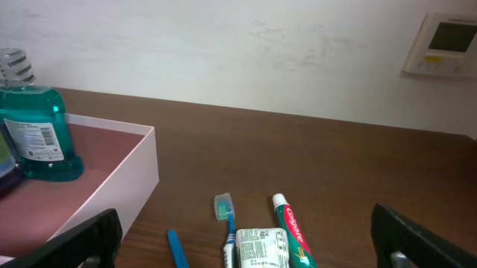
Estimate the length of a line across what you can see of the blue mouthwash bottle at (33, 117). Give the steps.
Physical size ≈ 17.2 cm
Endpoints: (12, 48), (53, 180)
Apparent size = sqrt((53 - 12)^2 + (180 - 48)^2) = 138 px
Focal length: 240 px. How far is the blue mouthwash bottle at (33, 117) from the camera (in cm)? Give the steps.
Distance from the camera = focal length * physical size / apparent size = 240 * 17.2 / 138 = 29.9 cm
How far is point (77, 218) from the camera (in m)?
0.186
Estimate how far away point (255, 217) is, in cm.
31.9
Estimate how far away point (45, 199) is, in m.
0.309
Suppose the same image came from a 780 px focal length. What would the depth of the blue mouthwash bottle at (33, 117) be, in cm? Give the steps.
Distance from the camera = focal length * physical size / apparent size = 780 * 17.2 / 138 = 97.2 cm
